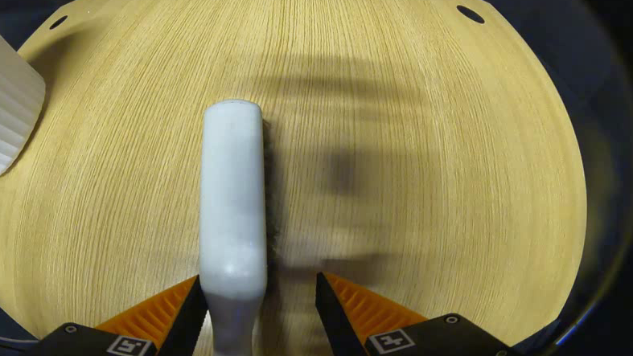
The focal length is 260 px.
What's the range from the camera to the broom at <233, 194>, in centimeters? 12.2 centimeters
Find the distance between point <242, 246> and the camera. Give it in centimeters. 11.8 centimeters
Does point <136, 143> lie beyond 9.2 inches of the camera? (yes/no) No
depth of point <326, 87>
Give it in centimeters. 19.5 centimeters
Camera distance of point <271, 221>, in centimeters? 16.1 centimeters
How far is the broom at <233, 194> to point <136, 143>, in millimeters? 112 millimeters
